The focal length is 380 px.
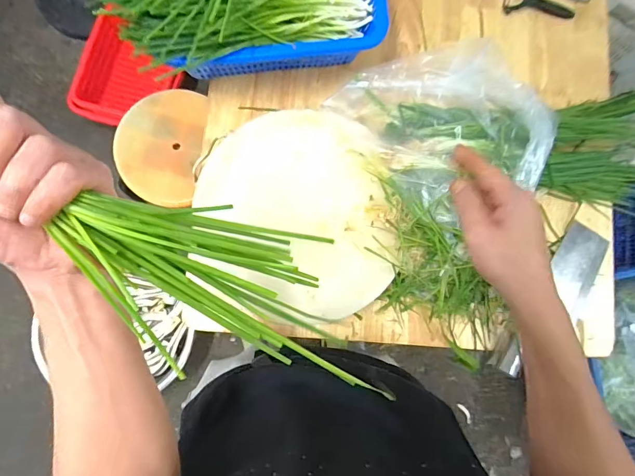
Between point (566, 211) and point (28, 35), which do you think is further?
point (28, 35)

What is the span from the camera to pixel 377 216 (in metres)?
0.652

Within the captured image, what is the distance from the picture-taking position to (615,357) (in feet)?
3.891

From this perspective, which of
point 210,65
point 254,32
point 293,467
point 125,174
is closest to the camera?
point 293,467

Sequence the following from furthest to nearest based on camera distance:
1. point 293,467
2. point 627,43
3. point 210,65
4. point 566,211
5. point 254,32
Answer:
point 627,43 > point 566,211 > point 210,65 > point 254,32 > point 293,467

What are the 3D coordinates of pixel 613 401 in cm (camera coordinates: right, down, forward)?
(92.1, 50.8, 118.6)

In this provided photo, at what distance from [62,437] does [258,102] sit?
59.3 cm

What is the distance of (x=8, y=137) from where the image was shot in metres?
0.219

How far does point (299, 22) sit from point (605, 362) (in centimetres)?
130.6

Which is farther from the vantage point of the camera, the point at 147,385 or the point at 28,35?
the point at 28,35

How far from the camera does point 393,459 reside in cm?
30.4

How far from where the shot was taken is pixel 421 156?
64.0 cm

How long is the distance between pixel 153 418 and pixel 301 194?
0.403m

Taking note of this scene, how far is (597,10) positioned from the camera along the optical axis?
0.767 meters

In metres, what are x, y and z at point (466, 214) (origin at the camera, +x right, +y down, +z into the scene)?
(0.136, -0.021, 0.347)

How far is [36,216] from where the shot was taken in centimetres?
22.8

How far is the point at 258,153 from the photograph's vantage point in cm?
60.9

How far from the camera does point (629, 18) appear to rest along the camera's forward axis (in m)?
1.439

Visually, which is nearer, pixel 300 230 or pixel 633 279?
pixel 300 230

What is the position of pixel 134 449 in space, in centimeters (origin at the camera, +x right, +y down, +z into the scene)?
(-13.7, 15.9, 28.5)

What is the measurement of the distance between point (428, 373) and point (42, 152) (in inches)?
54.85

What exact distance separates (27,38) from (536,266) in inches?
75.25

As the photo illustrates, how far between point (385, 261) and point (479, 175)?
11.76 inches
